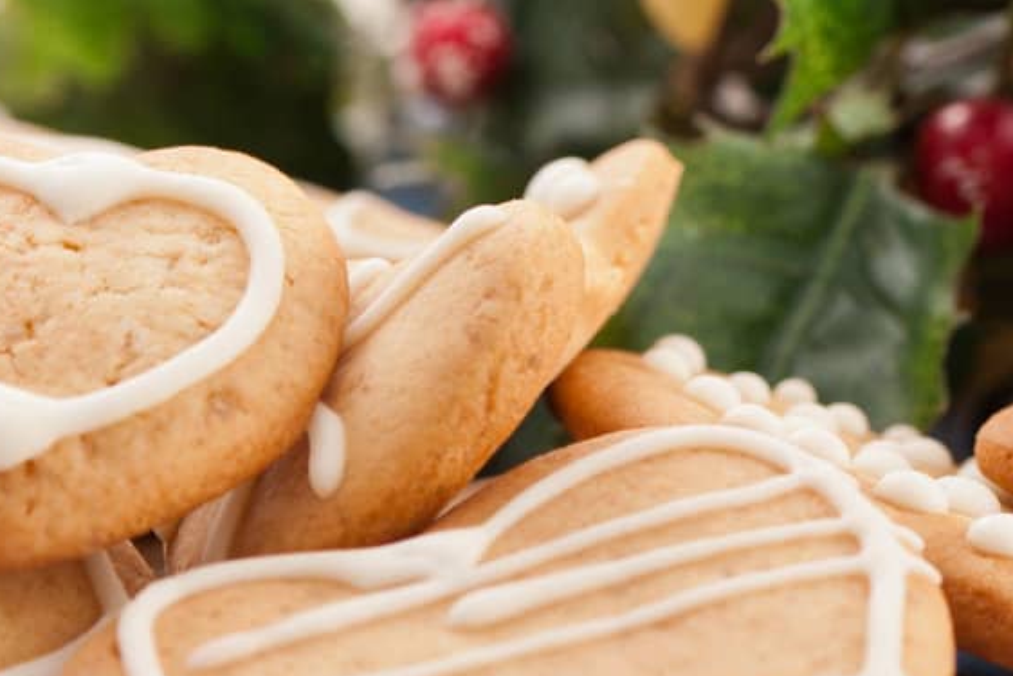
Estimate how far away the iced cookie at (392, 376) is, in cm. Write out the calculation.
Opposite edges: (529, 203), (242, 558)
True span: about 3.9 cm
Apparent span = sqrt((529 - 242)^2 + (558 - 203)^2) = 457 px
Focal length: about 6300 px
Depth = focal length * true span / apparent span = 6300 * 3.9 / 457 = 53.8 cm
